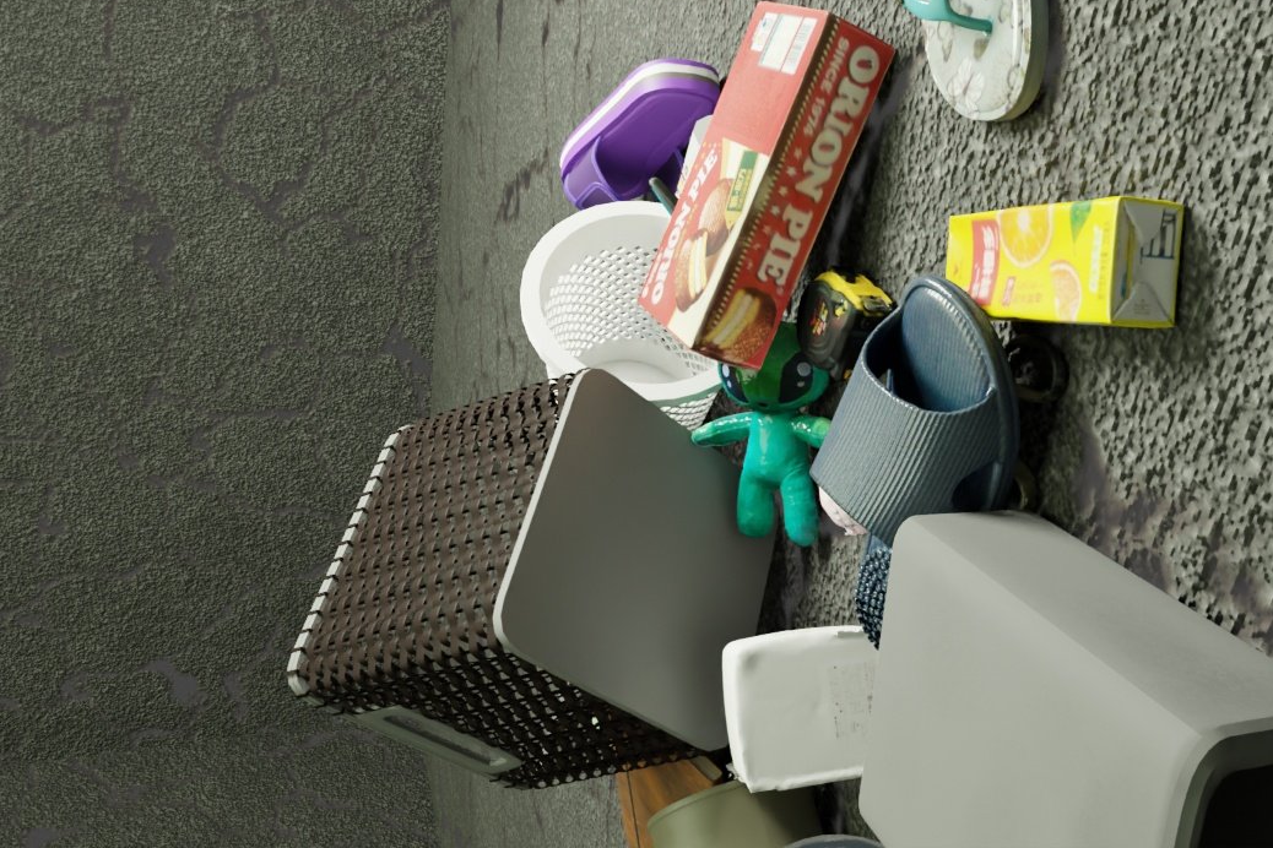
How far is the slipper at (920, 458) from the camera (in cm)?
63.1
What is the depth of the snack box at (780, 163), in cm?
78.2
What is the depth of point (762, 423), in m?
0.800
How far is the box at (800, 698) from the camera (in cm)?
77.8
